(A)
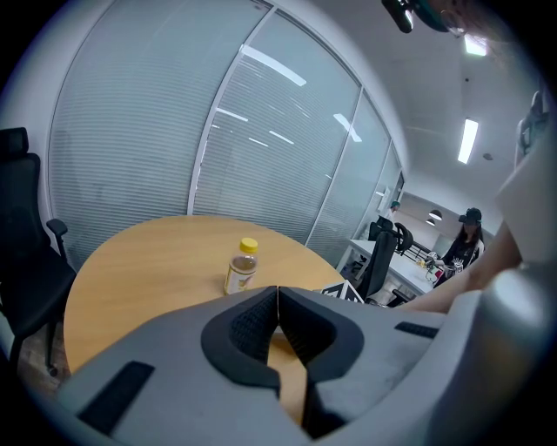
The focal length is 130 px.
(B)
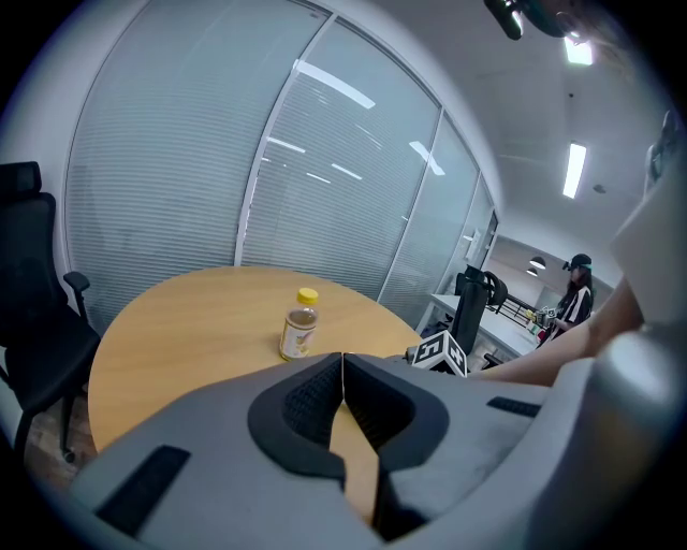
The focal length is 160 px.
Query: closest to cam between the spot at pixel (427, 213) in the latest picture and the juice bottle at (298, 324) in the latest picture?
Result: juice bottle at (298, 324) in the latest picture
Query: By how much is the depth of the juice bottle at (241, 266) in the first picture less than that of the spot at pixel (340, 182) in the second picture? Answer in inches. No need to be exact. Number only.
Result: 22
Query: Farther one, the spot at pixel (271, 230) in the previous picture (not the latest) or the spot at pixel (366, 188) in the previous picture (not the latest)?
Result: spot at pixel (366, 188) in the previous picture (not the latest)
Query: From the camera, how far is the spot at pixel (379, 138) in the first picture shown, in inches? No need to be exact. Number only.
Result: 52
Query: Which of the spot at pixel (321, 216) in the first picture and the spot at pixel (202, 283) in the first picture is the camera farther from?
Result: spot at pixel (321, 216) in the first picture
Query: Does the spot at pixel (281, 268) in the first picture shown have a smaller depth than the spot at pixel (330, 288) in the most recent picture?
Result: yes
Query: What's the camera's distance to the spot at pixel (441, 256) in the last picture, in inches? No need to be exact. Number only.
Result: 67
